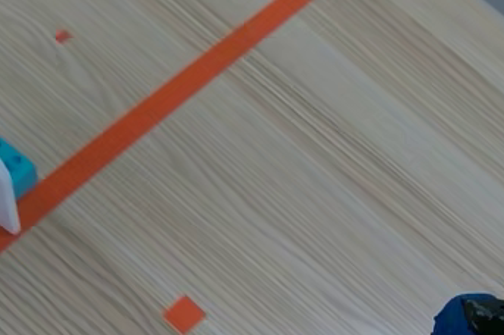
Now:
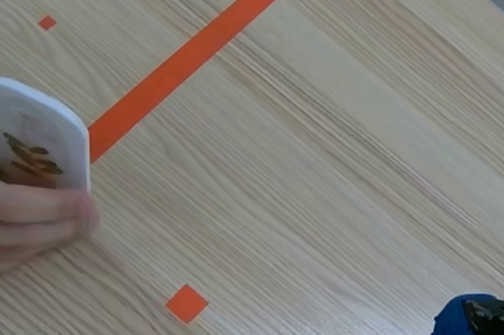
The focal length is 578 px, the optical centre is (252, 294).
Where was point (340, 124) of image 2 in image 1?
[350, 140]
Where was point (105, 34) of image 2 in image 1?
[118, 48]
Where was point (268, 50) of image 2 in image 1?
[280, 66]
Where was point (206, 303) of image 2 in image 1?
[204, 314]
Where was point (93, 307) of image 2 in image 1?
[89, 314]
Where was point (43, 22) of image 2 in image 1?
[58, 36]
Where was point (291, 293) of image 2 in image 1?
[292, 307]
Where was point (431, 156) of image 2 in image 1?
[444, 174]
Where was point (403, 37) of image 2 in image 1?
[419, 56]
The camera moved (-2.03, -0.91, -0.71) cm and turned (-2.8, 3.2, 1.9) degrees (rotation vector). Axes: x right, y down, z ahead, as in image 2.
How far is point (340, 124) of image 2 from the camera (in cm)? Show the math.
In image 1: (350, 140)
Lens distortion: small
Without the rotation = (350, 140) rotated by (2.8, -3.2, -1.9) degrees = (313, 108)
Parallax in x = 313 - 340 = -27 px
Pixels from centre = 313 - 252 = 61 px
Depth = (focal length × move right - pixels from centre × move ahead) / parallax = (578 × (-2.03) - 61 × (-0.71)) / (-27) = (-1173.34 - (-43.31)) / (-27) = -1130.03 / (-27) = 41.9 cm
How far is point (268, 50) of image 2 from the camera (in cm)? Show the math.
In image 1: (280, 66)
Lens distortion: small
Without the rotation = (280, 66) rotated by (2.8, -3.2, -1.9) degrees = (240, 33)
Parallax in x = 240 - 268 = -28 px
Pixels from centre = 240 - 252 = -12 px
Depth = (focal length × move right - pixels from centre × move ahead) / parallax = (578 × (-2.03) - (-12) × (-0.71)) / (-28) = (-1173.34 - 8.52) / (-28) = -1181.86 / (-28) = 42.2 cm
